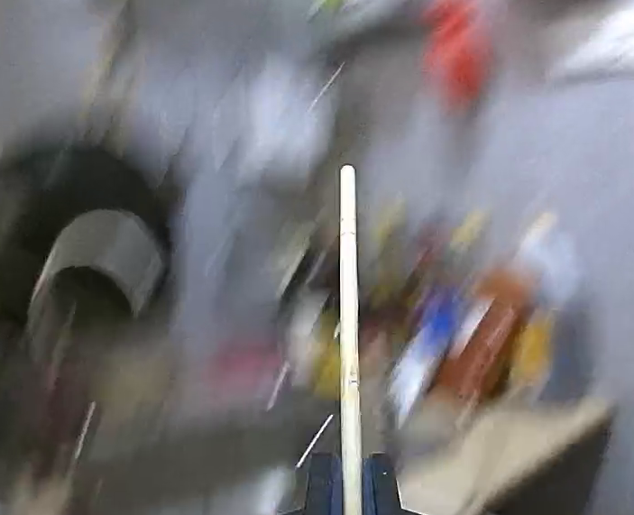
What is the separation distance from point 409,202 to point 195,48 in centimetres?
44.8

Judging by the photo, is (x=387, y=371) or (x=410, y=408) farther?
(x=387, y=371)

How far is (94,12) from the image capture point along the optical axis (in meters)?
0.741

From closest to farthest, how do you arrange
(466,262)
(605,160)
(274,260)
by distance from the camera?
(605,160)
(466,262)
(274,260)

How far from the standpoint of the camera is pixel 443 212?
892 millimetres

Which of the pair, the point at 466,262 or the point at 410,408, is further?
the point at 466,262

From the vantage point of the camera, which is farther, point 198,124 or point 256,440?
point 198,124

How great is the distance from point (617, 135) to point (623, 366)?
1.029 ft

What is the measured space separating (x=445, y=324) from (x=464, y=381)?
0.087 metres

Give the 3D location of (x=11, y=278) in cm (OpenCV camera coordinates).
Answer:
(-38.8, 1.6, 63.0)

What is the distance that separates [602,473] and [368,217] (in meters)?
0.603

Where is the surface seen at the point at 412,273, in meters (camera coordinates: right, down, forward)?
(0.151, 0.025, 0.869)

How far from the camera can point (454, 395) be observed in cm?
69.6

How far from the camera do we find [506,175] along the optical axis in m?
0.796

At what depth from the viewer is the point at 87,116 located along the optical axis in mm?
739

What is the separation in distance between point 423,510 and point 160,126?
66.2 centimetres

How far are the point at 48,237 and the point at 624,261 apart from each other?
2.482 ft

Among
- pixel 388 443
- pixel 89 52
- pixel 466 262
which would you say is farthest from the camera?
pixel 466 262

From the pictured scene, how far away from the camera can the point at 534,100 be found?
74.7 centimetres

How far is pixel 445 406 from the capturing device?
71.7 centimetres

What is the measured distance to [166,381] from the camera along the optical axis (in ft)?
2.722

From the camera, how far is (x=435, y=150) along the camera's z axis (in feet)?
2.942

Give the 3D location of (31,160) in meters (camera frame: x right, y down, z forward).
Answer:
(-0.375, -0.136, 0.656)
